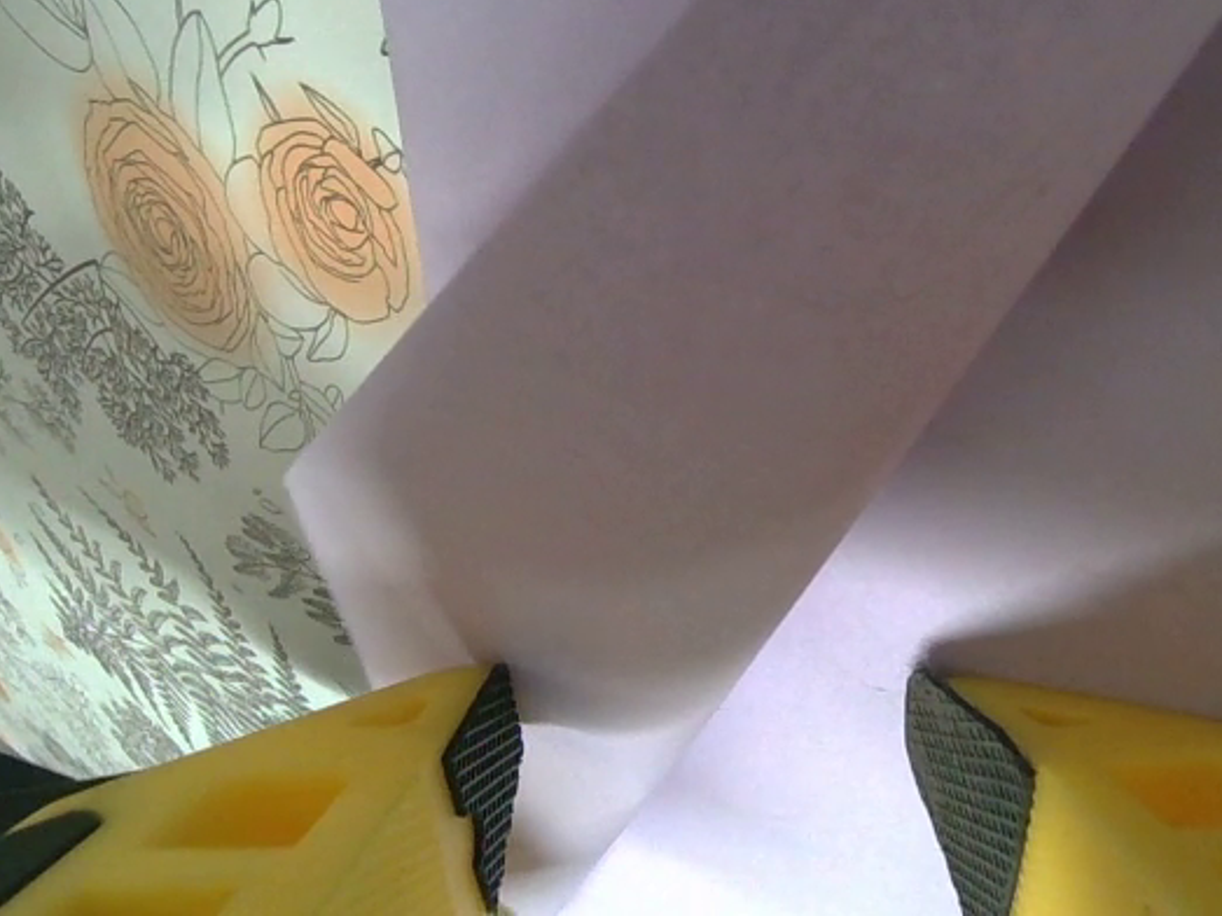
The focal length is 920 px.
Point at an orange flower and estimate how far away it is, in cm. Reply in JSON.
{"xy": [155, 190], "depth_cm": 12.9}
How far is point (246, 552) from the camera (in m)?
0.171
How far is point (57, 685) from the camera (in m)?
0.328
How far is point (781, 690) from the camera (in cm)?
10.2
